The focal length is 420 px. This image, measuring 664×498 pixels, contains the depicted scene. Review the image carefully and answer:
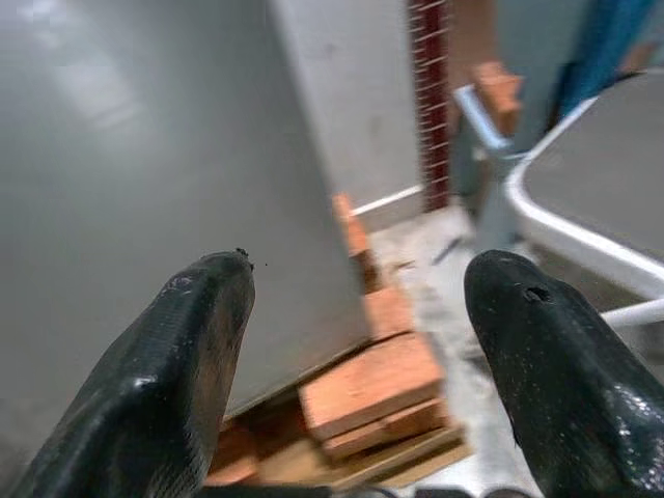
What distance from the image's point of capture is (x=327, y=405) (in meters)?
0.601

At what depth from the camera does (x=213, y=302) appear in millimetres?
75

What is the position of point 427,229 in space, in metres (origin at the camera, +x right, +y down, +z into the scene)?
(0.223, -0.042, 1.020)

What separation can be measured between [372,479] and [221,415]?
0.701 m

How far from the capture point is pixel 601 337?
64mm

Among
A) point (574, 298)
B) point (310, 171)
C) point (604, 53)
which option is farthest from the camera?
point (604, 53)

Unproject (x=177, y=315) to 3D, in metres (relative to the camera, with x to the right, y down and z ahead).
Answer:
(-0.025, 0.011, 0.068)

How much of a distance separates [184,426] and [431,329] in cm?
82.9

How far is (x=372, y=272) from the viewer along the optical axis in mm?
886

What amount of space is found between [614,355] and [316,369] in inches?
23.71

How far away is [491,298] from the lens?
0.294ft

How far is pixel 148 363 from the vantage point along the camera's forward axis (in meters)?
0.060

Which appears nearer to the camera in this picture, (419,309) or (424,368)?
(424,368)

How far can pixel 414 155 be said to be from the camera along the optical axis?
975mm

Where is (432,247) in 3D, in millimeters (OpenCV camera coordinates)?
(224, 0, 982)

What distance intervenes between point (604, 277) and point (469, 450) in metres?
0.384

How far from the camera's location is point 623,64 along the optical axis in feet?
1.874

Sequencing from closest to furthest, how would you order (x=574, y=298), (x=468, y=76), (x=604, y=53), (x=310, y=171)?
(x=574, y=298) < (x=310, y=171) < (x=604, y=53) < (x=468, y=76)

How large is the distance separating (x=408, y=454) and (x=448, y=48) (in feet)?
2.440

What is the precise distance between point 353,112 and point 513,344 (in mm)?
845

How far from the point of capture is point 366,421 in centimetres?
62.8

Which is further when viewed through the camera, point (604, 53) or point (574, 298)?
point (604, 53)
